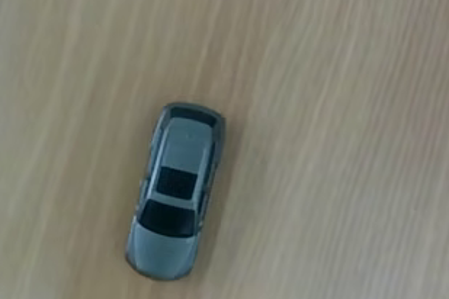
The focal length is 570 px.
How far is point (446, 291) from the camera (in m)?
0.233
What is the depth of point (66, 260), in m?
0.224
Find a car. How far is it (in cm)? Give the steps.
Position in the image: (176, 190)
Edge pixels: (154, 277), (196, 105)
Size in pixels = √((196 - 154)² + (277 - 105)²) = 177 px
Physical size ≈ 6.7 cm
Distance from the camera = focal length · physical size / size in pixels = 570 · 6.7 / 177 = 21.6 cm
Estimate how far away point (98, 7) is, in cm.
22.4
